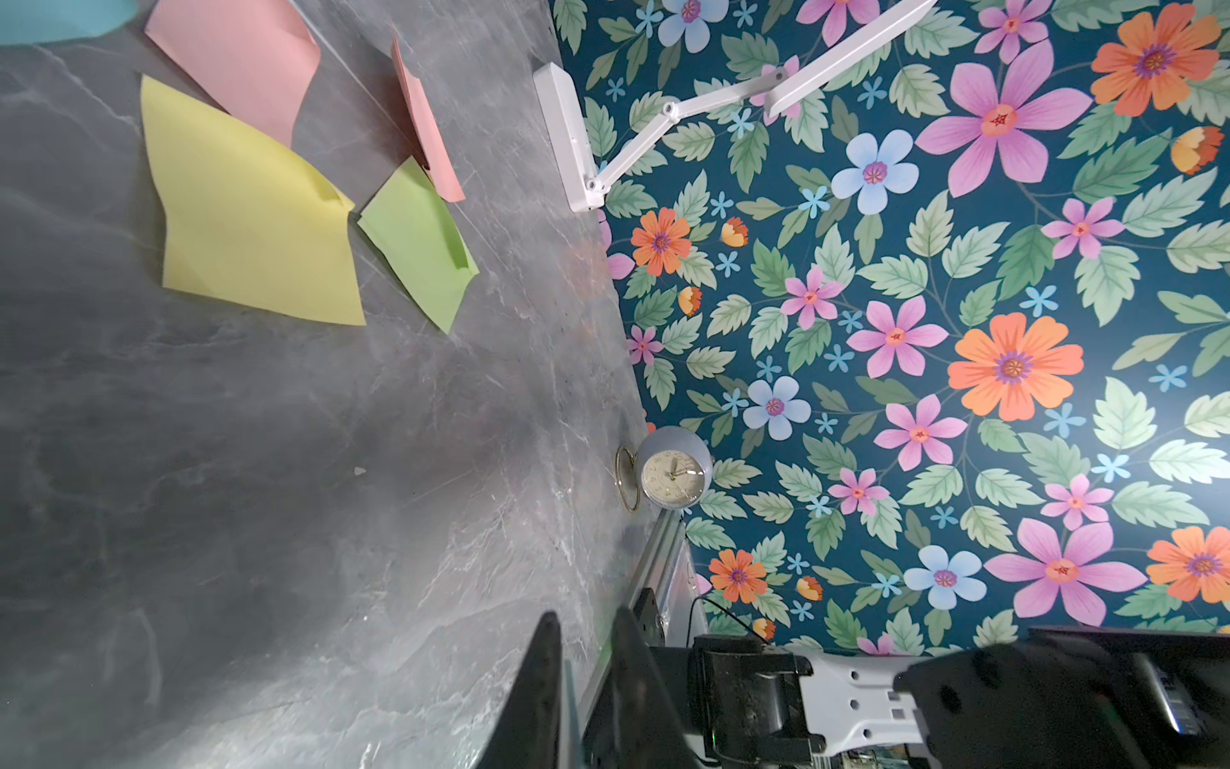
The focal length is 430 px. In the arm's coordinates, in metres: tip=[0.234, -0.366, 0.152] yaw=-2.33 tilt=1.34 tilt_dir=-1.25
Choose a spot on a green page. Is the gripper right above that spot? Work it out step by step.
Green page: pixel (407, 222)
Spot straight below the gripper: (237, 646)
Offset right in the image ≈ 0.002 m
Offset up in the image ≈ 0.202 m
Image right, in the arm's axes = (cos(yaw), sin(yaw)) = (cos(-2.33), sin(-2.33)) = (-0.688, -0.725)
Image up, in the arm's axes = (-sin(yaw), cos(yaw)) = (0.725, -0.688)
Move = offset right × image right + offset up × image up = 0.002 × (-0.688, -0.725) + 0.202 × (0.725, -0.688) = (0.145, -0.140) m
Target = tip + move = (0.234, -0.366) + (0.145, -0.140) = (0.379, -0.506) m
Distance to move = √(0.145² + (-0.140)²) = 0.202 m
Lined up (within 0.02 m)? 0.202 ≥ 0.02, so no
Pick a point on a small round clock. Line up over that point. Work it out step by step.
Small round clock: pixel (672, 455)
Spot straight below the gripper: (237, 646)
Offset right in the image ≈ 0.334 m
Offset up in the image ≈ 0.184 m
Image right, in the arm's axes = (cos(yaw), sin(yaw)) = (cos(-2.33), sin(-2.33)) = (-0.688, -0.725)
Image up, in the arm's axes = (-sin(yaw), cos(yaw)) = (0.725, -0.688)
Move = offset right × image right + offset up × image up = 0.334 × (-0.688, -0.725) + 0.184 × (0.725, -0.688) = (-0.096, -0.369) m
Target = tip + move = (0.234, -0.366) + (-0.096, -0.369) = (0.138, -0.735) m
Distance to move = √((-0.096)² + (-0.369)²) = 0.381 m
Already lined up (within 0.02 m)? 0.381 ≥ 0.02, so no
